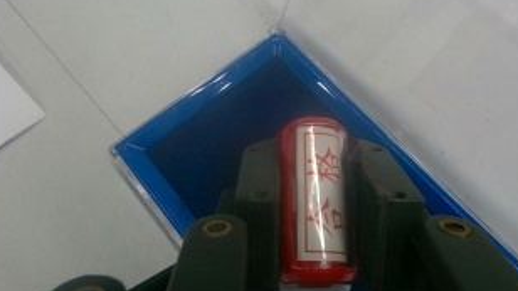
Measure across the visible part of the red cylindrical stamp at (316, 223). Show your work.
Physical size ≈ 4.1 cm
Endpoints: (314, 118), (318, 286)
Size in the image = √((318 − 314)² + (286 − 118)²) = 168 px
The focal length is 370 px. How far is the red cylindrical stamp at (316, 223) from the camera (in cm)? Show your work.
Distance = focal length × physical size / size in the image = 370 × 4.1 / 168 = 9.0 cm
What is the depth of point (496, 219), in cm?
14.7
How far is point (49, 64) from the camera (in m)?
0.168
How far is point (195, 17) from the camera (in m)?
0.179
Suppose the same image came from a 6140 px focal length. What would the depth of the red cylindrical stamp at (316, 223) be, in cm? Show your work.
Distance = focal length × physical size / size in the image = 6140 × 4.1 / 168 = 149.8 cm
